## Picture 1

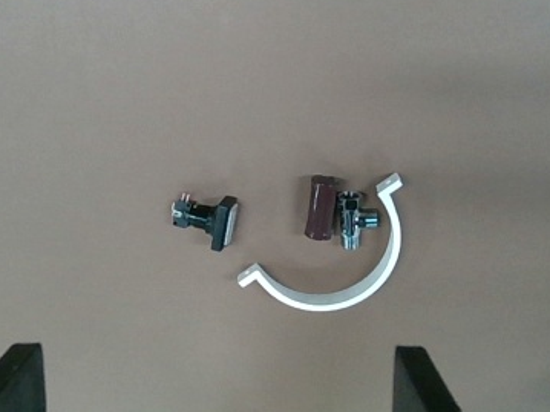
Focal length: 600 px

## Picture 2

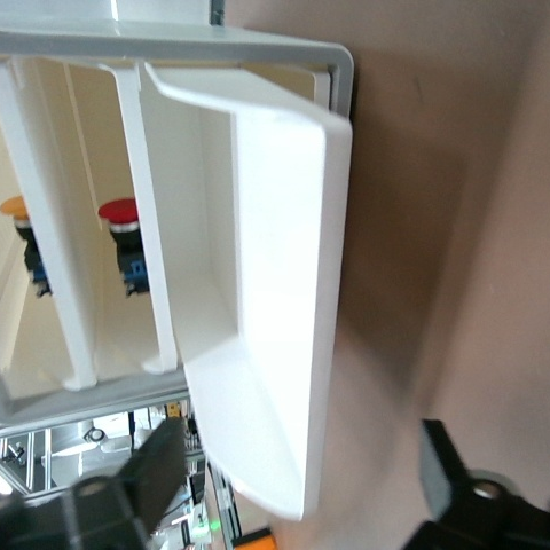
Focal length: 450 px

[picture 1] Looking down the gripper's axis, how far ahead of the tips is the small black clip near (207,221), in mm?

440

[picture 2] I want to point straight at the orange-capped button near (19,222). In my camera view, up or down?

up

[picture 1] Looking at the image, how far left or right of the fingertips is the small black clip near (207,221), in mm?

left 40

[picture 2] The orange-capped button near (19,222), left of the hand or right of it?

left

